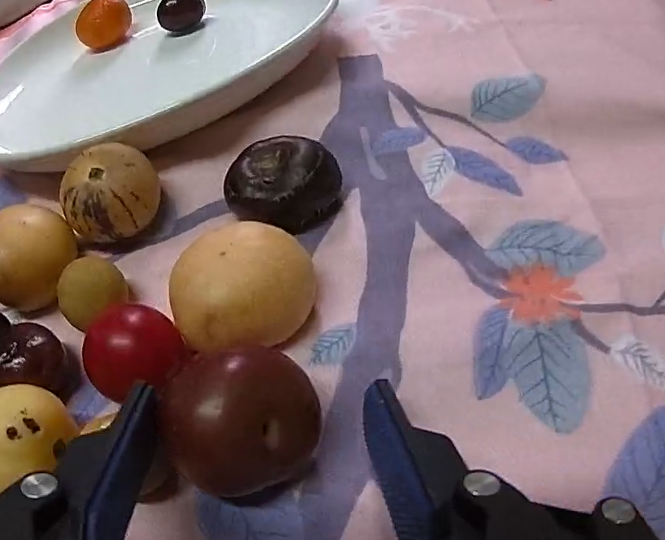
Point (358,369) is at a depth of 0.14 meters.
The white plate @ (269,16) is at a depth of 0.29 meters.
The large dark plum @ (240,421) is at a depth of 0.10 meters.
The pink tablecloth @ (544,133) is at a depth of 0.19 meters.
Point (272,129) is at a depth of 0.22 meters.
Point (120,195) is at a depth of 0.17 meters.
